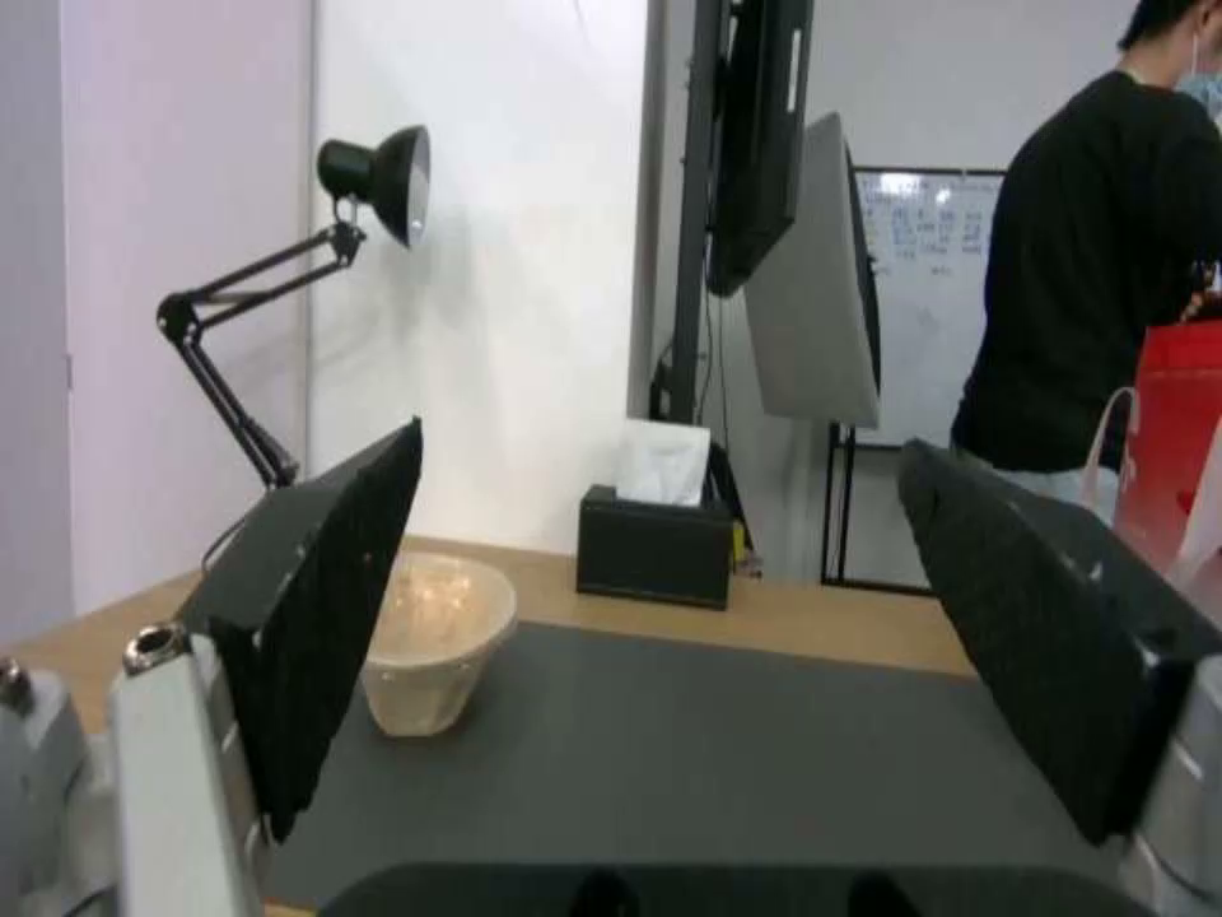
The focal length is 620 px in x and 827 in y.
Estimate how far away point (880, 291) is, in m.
2.65
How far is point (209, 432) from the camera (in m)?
1.00
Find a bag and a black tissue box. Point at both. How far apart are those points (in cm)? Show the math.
Bag: pixel (1169, 511), depth ~ 45.6 cm
Black tissue box: pixel (647, 552), depth ~ 79.6 cm
Gap across the image ~ 37.4 cm
Depth gap = 79.6 - 45.6 = 34.0 cm
Straight-line distance = sqrt(gap across the image**2 + depth gap**2) = sqrt(37.4**2 + 34.0**2) = 50.5 cm
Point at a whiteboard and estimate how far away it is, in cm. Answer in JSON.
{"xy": [927, 218], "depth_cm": 259.6}
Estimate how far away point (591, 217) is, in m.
0.94
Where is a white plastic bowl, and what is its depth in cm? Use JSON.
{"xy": [447, 606], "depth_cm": 59.5}
